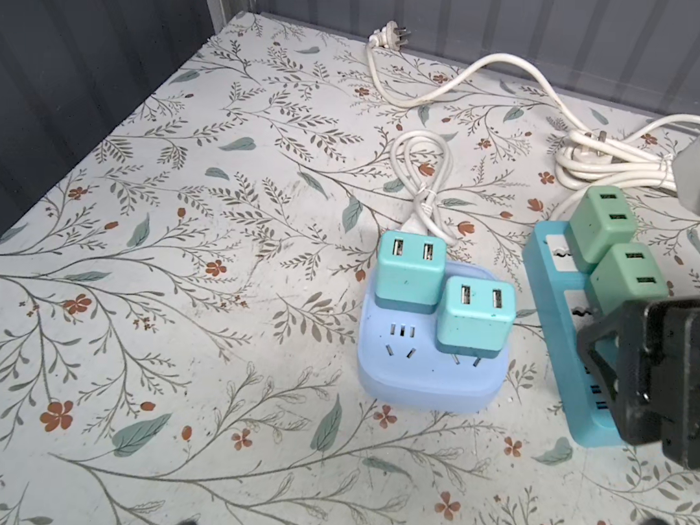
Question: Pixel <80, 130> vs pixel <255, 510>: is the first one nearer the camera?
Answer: no

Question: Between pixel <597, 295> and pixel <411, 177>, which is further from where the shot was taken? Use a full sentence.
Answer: Seen from the camera, of pixel <411, 177> and pixel <597, 295> the further one is pixel <411, 177>.

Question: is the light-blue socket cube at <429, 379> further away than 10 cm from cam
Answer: yes

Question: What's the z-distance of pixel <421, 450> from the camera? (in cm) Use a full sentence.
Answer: Relative to the camera, pixel <421, 450> sits at a depth of 26.1 cm.

